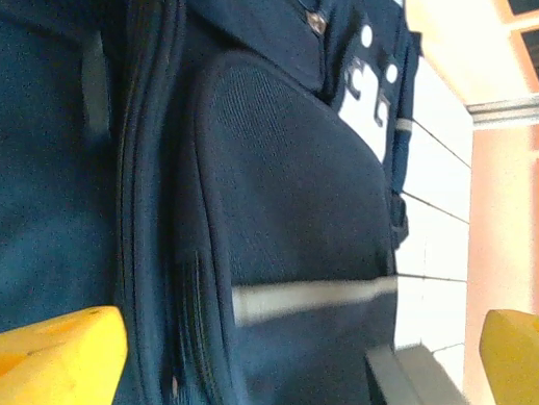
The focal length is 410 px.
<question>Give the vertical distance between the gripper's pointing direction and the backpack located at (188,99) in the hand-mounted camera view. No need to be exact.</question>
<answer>3 centimeters up</answer>
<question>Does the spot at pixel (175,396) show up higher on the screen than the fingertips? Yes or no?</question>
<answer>no</answer>
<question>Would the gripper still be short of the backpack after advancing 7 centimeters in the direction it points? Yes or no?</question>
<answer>yes</answer>
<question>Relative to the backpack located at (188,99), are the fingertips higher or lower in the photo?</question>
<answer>lower</answer>
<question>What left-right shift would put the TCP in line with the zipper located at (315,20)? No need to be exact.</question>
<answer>1 centimeter to the right</answer>
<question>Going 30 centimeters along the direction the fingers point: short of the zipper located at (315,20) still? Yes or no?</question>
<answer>no</answer>
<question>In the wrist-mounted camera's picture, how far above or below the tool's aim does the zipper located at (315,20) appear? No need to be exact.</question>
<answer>5 centimeters up</answer>
